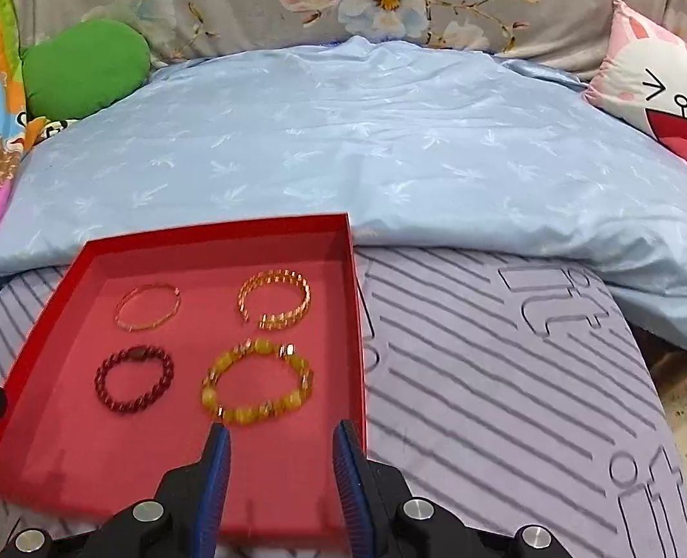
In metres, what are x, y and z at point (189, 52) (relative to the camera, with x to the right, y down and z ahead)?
(-0.383, -0.634, 0.903)

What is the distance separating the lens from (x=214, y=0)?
0.799m

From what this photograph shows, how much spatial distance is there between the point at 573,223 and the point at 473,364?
198mm

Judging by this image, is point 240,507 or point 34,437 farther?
point 34,437

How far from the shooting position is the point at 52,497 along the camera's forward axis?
0.180 metres

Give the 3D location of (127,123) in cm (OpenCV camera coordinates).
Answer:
(-38.0, -30.4, 62.1)

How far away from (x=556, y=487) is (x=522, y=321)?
13.5 centimetres

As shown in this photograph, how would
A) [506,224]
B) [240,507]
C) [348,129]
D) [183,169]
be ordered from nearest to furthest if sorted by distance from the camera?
[240,507] < [506,224] < [183,169] < [348,129]

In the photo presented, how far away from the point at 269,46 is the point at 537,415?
1.032 m

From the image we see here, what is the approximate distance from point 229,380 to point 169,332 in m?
0.075

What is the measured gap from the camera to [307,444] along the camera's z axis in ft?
0.721

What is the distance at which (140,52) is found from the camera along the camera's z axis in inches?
32.53

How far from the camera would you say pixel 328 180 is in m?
0.394

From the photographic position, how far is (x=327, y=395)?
0.246 m

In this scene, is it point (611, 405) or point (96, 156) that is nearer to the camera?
point (611, 405)

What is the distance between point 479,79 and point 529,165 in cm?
42.2

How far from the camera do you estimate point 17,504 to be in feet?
0.558

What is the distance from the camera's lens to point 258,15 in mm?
849

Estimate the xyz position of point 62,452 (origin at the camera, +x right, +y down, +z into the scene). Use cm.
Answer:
(-19.1, 11.5, 20.5)

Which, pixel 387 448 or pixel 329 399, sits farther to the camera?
pixel 329 399

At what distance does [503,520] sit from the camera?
0.594 feet

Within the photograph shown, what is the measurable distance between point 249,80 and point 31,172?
0.465 meters

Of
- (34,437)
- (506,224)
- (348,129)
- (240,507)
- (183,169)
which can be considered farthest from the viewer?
(348,129)
